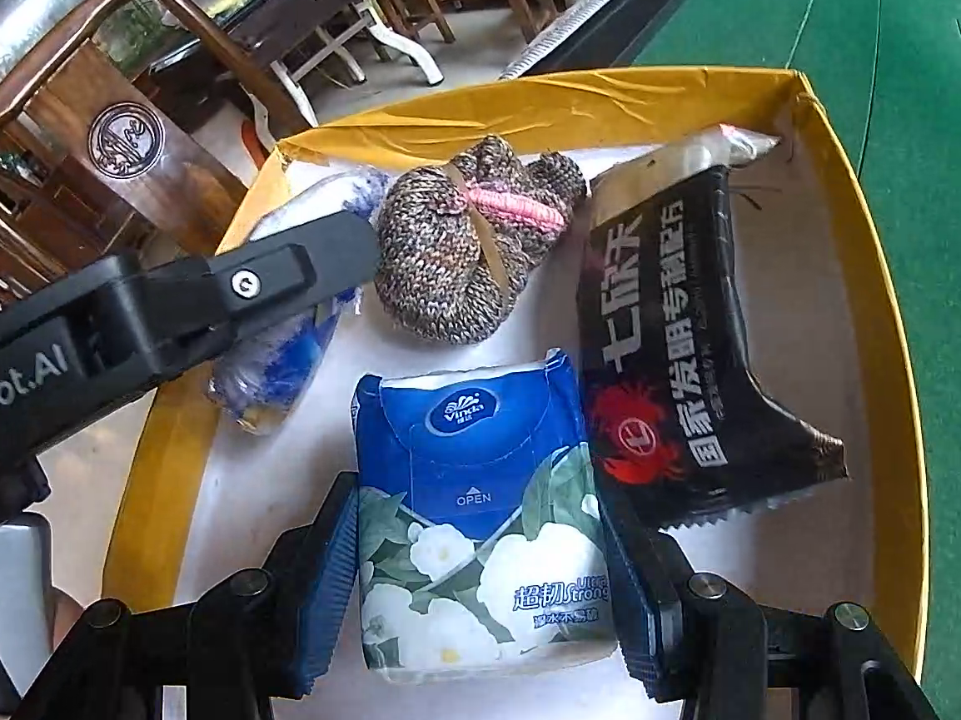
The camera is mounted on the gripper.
<question>the depth at the white-blue wet wipes pack (cm)? Leave out the unit.</question>
<answer>10.0</answer>
<question>Determine the physical width of the white-blue wet wipes pack. (Unit: cm) Leave out the unit.</question>
<answer>5.0</answer>
